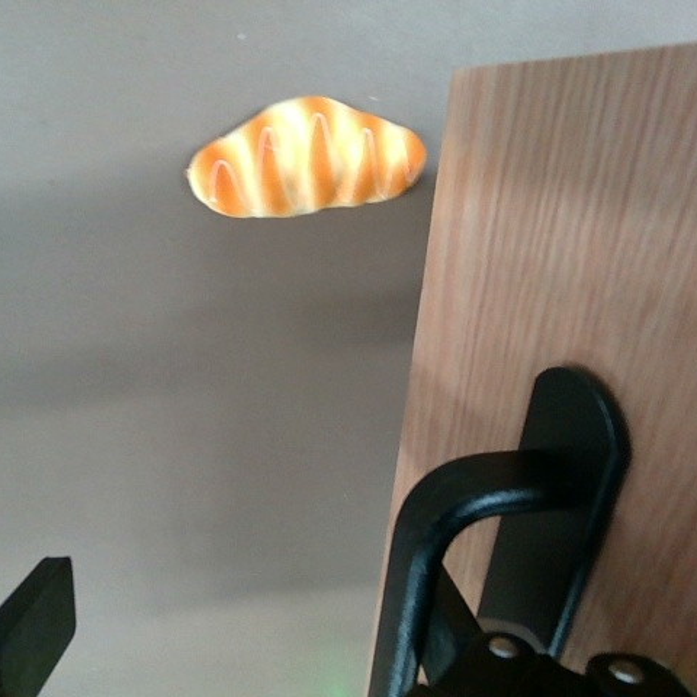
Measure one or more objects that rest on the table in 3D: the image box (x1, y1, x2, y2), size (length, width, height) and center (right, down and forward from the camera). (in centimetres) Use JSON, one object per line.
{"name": "toy bread loaf", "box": [187, 96, 427, 218], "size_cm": [13.2, 5.9, 3.7], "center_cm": [-2.4, -10.9, 31.9]}

